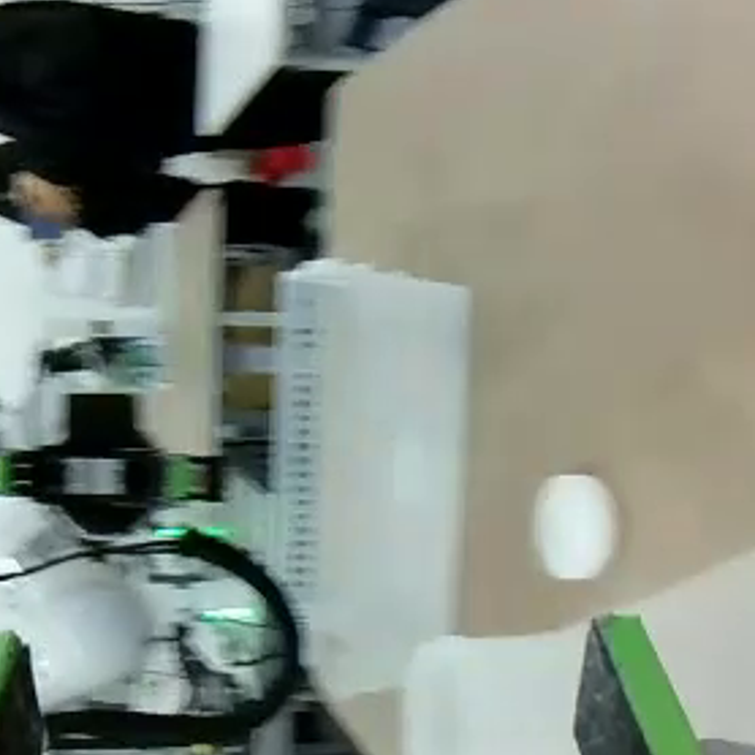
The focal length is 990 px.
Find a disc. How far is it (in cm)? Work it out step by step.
Pixel: (574, 520)
Edges: (575, 476), (575, 579)
Size in pixels = 579 - 476 = 103 px
Real size: about 5.2 cm
Depth = focal length * real size / size in pixels = 990 * 5.2 / 103 = 50.0 cm
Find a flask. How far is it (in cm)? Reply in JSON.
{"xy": [702, 655], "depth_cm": 24.3}
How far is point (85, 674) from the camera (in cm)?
71.0
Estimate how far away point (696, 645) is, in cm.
24.5
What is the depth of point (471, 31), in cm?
63.0
